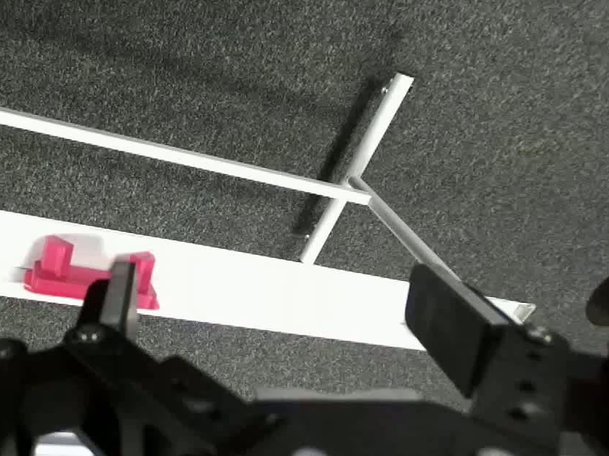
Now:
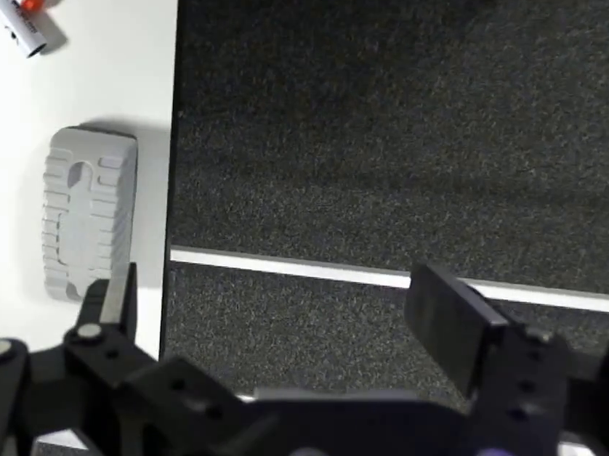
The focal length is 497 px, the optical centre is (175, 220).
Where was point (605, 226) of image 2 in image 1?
[276, 118]
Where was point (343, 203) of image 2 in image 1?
[60, 64]
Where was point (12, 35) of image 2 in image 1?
out of view
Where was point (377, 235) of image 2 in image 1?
[93, 103]
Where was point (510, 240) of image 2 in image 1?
[206, 122]
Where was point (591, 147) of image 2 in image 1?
[272, 43]
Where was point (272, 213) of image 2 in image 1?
out of view
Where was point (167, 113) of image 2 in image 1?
out of view
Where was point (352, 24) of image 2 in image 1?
out of view
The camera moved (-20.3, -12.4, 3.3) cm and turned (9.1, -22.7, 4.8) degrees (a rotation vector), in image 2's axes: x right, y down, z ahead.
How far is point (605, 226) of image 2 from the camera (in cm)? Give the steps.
Match in image 1: (276, 118)
Lens distortion: small
With the camera's turn undone = (276, 118) rotated by (-9.1, 22.7, -4.8) degrees = (499, 170)
Parallax in x = 499 − 605 = -106 px
Pixels from centre = 499 − 175 = 324 px
Depth = (focal length × move right − pixels from centre × move ahead) ÷ parallax = (497 × (-20.3) − 324 × 3.3) ÷ (-106) = (-10089.1 − 1069.2) ÷ (-106) = -11158.3 ÷ (-106) = 105.3 cm
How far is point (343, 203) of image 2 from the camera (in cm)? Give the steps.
Match in image 1: (60, 64)
Lens distortion: small
With the camera's turn undone = (60, 64) rotated by (-9.1, 22.7, -4.8) degrees = (252, 151)
Parallax in x = 252 − 343 = -91 px
Pixels from centre = 252 − 175 = 77 px
Depth = (focal length × move right − pixels from centre × move ahead) ÷ parallax = (497 × (-20.3) − 77 × 3.3) ÷ (-91) = (-10089.1 − 254.1) ÷ (-91) = -10343.2 ÷ (-91) = 113.7 cm
